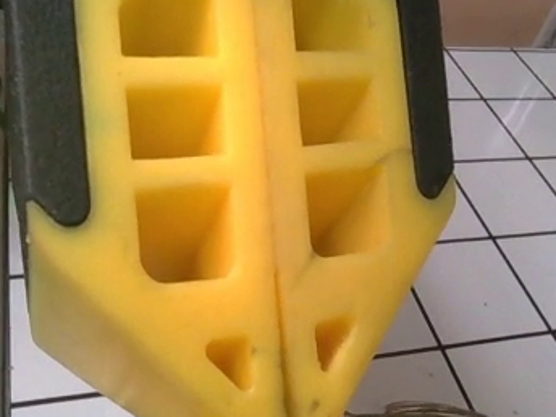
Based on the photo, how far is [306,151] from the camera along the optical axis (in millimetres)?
74

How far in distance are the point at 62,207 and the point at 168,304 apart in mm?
14

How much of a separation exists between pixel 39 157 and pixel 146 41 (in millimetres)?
21

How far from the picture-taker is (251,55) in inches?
2.85

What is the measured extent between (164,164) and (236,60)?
15 mm

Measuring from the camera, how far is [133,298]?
0.06 m

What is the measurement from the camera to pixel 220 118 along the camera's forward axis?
71 mm

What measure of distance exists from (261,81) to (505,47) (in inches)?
32.69

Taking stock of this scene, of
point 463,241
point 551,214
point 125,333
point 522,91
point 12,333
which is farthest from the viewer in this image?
point 522,91

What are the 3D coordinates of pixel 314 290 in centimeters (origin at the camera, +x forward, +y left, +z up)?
(7.2, -0.4, -0.9)

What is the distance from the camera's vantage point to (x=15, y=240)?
460 mm

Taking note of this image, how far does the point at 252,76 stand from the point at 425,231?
2.8 cm

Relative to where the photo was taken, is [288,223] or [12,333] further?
[12,333]

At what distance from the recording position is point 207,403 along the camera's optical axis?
66 mm

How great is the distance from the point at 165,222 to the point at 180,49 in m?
0.02

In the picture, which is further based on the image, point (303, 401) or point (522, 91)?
point (522, 91)

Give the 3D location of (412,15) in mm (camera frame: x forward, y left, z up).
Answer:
(82, -17, 24)

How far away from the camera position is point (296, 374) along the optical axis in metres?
0.07

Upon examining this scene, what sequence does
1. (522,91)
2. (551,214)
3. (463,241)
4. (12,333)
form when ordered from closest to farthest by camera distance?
(12,333)
(463,241)
(551,214)
(522,91)

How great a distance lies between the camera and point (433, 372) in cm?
45.1

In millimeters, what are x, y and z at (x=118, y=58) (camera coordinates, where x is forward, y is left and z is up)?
(67, 17, 15)

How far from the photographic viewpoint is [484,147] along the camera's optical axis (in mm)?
662
